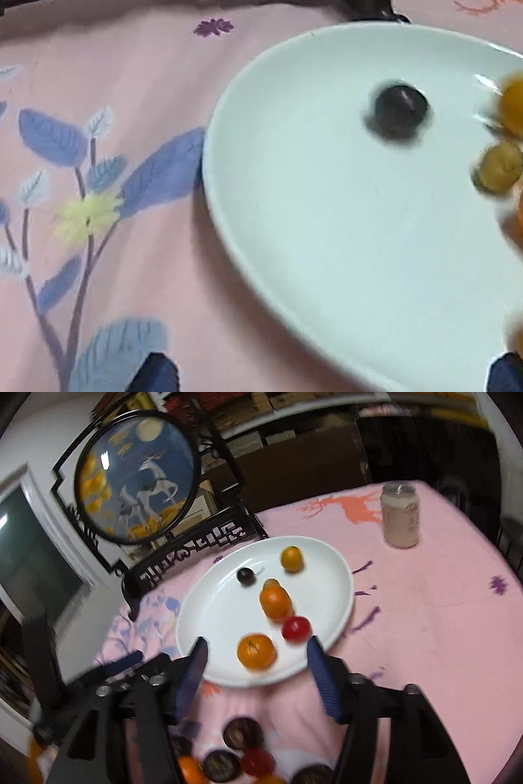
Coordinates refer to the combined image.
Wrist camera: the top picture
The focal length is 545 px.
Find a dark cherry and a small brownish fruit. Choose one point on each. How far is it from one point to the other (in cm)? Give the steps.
Dark cherry: at (401, 111), depth ≈ 27.1 cm
Small brownish fruit: at (499, 167), depth ≈ 26.1 cm
Offset in the image plane ≈ 5.6 cm
Depth offset = 27.1 − 26.1 = 1.0 cm
Straight-line distance = √(offset in the image plane² + depth offset²) = √(5.6² + 1.0²) = 5.7 cm
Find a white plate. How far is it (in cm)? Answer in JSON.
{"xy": [331, 223], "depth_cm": 24.0}
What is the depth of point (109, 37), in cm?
31.6
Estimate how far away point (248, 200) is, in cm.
22.2
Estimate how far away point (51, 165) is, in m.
0.24
